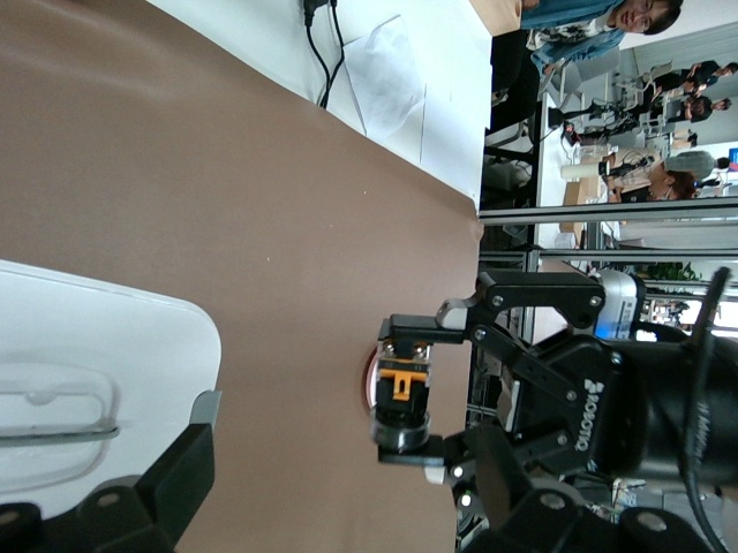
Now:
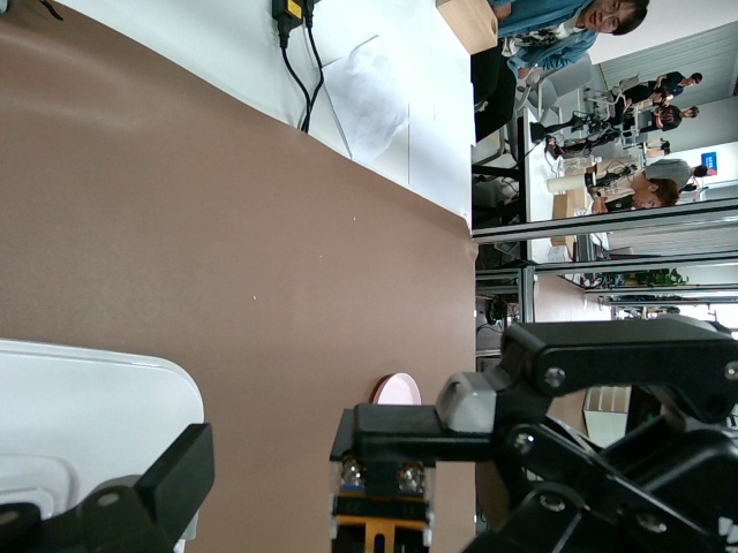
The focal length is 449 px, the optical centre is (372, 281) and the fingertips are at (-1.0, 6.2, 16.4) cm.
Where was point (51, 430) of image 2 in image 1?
[100, 350]
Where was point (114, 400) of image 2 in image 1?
[150, 331]
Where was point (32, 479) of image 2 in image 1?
[85, 387]
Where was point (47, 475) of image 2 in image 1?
[97, 385]
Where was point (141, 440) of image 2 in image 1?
[172, 367]
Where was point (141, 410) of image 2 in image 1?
[171, 343]
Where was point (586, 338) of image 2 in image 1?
[519, 281]
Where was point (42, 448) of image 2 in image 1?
[92, 364]
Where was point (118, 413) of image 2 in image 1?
[153, 342]
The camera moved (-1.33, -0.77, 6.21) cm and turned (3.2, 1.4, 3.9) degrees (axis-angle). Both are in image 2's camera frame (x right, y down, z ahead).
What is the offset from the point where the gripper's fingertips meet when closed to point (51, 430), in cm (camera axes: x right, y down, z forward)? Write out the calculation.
In image 1: (100, 350)
Lens distortion: small
Without the rotation = (100, 350) rotated by (-3.2, -1.4, -3.9) degrees = (88, 396)
Shift in x = 88 − 51 = 37 px
Pixels from centre = 88 − 372 = -284 px
Depth = (focal length × move right − pixels from centre × move ahead) / shift = (449 × (-1.33) − (-284) × 6.21) / 37 = (-597.17 − (-1763.64)) / 37 = 1166.47 / 37 = 31.5 cm
Right of the camera ≈ -22.9 cm
Down from the camera ≈ 10.6 cm
Offset = (right, down, depth) − fingertips = (-22.9, 10.6, 31.5) − (-1.0, 6.2, 16.4) = (-21.9, 4.4, 15.1) cm
Between the fingers? no
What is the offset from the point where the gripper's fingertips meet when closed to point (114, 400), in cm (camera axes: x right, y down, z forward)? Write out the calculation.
In image 1: (150, 331)
Lens distortion: small
Without the rotation = (150, 331) rotated by (-3.2, -1.4, -3.9) degrees = (139, 373)
Shift in y = 373 − 400 = -27 px
Pixels from centre = 373 − 281 = 92 px
Depth = (focal length × move down − pixels from centre × move ahead) / shift = (449 × (-0.77) − 92 × 6.21) / (-27) = (-345.73 − 571.32) / (-27) = -917.05 / (-27) = 34.0 cm
Right of the camera ≈ -19.8 cm
Down from the camera ≈ 9.1 cm
Offset = (right, down, depth) − fingertips = (-19.8, 9.1, 34.0) − (-1.0, 6.2, 16.4) = (-18.8, 2.9, 17.6) cm
Between the fingers? no
